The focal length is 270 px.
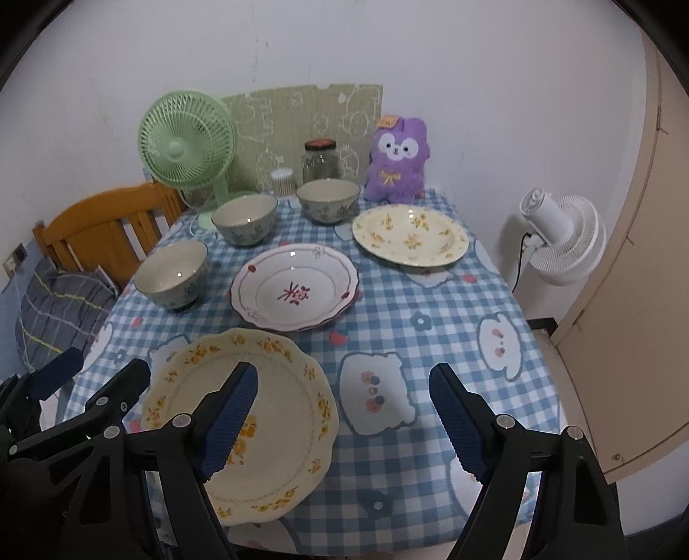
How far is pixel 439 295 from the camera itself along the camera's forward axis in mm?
376

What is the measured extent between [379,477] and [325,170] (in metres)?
0.568

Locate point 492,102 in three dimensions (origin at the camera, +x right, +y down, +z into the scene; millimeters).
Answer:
(386, -474, 510)

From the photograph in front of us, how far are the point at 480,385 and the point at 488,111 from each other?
2.193 ft

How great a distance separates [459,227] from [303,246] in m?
0.287

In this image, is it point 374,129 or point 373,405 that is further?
point 374,129

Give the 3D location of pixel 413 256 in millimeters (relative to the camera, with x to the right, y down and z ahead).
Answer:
(103, -36, 394)

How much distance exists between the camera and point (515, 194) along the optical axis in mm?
688

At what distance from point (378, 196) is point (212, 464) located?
0.600m

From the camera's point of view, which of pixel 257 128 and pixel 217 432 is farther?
pixel 257 128

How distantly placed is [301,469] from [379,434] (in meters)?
0.086

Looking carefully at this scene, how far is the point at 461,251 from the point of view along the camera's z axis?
406 mm

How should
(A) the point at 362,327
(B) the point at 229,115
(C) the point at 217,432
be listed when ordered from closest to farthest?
(C) the point at 217,432, (A) the point at 362,327, (B) the point at 229,115

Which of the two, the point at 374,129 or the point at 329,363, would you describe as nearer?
the point at 329,363

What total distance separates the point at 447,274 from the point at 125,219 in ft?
3.136

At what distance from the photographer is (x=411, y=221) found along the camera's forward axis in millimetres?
516

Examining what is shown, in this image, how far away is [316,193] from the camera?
1.780ft

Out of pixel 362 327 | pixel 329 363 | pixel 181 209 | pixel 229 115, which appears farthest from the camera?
pixel 181 209

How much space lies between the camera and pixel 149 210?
0.654 m

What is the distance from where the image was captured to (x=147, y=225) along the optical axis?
0.674 m

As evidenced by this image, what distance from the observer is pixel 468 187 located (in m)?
0.684

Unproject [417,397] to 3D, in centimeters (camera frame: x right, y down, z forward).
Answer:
(7.9, 12.6, 26.2)

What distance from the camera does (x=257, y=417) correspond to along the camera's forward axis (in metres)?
0.239
